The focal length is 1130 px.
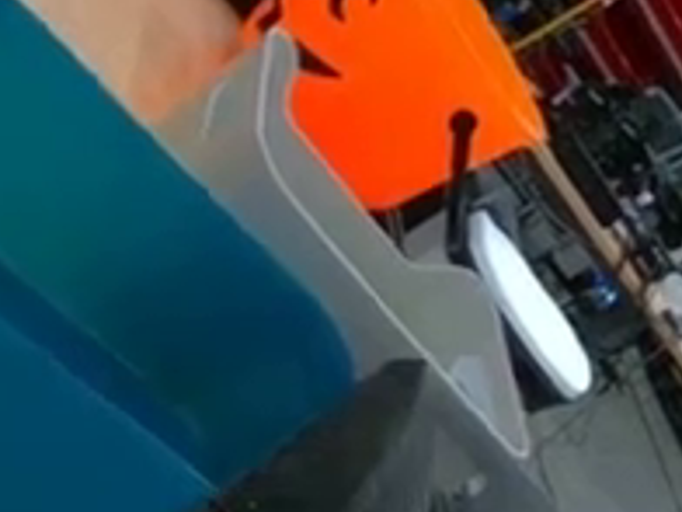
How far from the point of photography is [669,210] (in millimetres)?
2946

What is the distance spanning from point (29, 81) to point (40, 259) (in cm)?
6.3

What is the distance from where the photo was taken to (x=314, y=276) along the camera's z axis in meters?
0.400

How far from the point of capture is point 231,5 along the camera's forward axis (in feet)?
2.398

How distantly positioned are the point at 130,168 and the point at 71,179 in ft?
0.059

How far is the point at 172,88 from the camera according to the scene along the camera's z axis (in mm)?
578

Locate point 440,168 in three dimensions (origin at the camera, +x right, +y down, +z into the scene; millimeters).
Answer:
(60, -51, 656)

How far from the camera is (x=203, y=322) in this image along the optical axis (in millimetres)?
393

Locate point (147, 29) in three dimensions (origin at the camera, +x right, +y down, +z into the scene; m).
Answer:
(-0.097, -0.117, 0.593)

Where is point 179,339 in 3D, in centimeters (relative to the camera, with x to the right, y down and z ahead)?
(-5.3, 2.8, 39.6)

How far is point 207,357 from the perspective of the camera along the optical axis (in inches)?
15.72

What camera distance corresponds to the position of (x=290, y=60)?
1.546 ft

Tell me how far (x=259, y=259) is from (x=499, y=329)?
0.212 metres

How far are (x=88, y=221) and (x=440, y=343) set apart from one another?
0.764 feet

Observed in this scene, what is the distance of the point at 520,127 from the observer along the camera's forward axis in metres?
0.636

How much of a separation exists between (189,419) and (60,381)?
15.0 centimetres

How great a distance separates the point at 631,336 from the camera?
9.292ft
